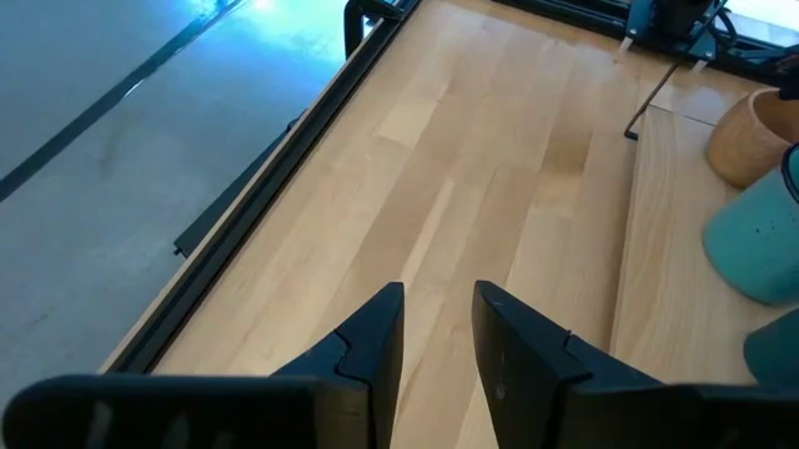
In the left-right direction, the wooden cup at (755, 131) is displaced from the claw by 12.4 inches to the right.
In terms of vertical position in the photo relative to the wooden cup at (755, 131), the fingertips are further down.
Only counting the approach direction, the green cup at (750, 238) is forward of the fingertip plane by 7.7 inches.
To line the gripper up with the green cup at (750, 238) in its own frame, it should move 10.3 inches to the right and 2.3 inches down.
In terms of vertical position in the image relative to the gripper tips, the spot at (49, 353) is further down.
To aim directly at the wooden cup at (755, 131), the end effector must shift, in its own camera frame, up.
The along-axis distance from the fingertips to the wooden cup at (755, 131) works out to 11.1 inches.
